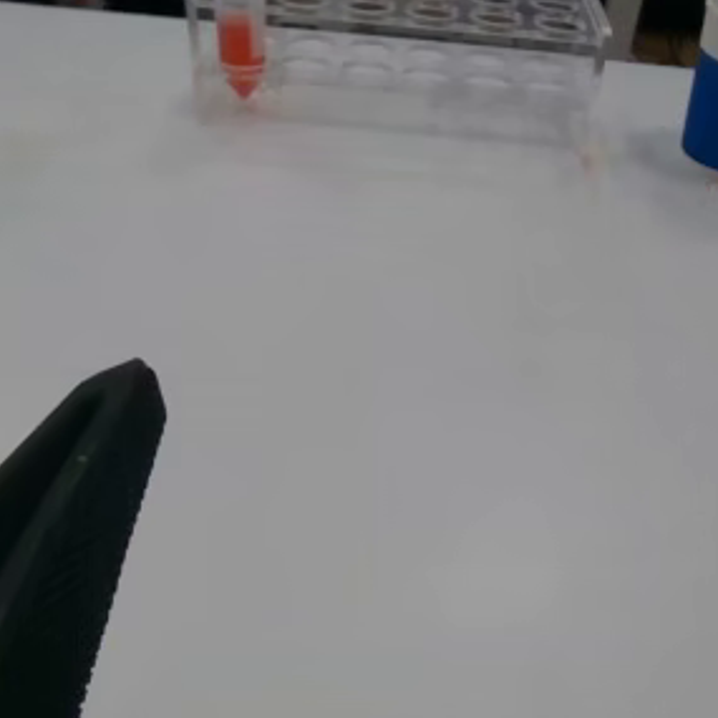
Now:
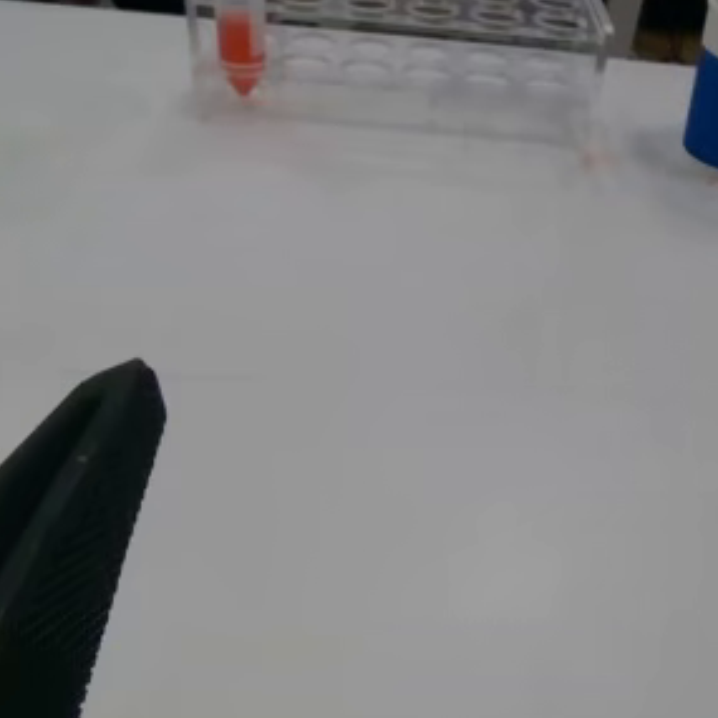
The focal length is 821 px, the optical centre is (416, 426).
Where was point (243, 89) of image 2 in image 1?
[243, 91]
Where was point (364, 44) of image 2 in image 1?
[363, 46]
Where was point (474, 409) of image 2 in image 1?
[474, 409]
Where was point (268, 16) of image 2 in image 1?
[268, 18]
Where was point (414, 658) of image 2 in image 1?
[414, 656]
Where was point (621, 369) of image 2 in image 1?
[619, 369]
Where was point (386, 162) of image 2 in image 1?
[386, 164]
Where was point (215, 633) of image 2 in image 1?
[216, 631]
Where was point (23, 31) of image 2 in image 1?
[25, 33]
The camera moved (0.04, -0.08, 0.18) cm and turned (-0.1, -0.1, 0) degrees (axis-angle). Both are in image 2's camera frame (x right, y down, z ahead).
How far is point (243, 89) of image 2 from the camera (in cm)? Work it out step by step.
Same point in image 1: (243, 91)
Lens distortion: small
Corrected for the turn = (243, 91) rotated by (0.1, 0.1, 0) degrees = (244, 89)
Shift in x = 244 - 243 = 1 px, too small to triangulate
Depth by eye: about 49.4 cm
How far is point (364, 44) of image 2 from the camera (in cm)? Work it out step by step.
Same point in image 1: (363, 46)
Lens distortion: small
Corrected for the turn = (363, 46) rotated by (0.1, 0.1, 0) degrees = (364, 44)
Shift in x = 364 - 364 = 0 px, too small to triangulate
Depth by eye: about 48.4 cm
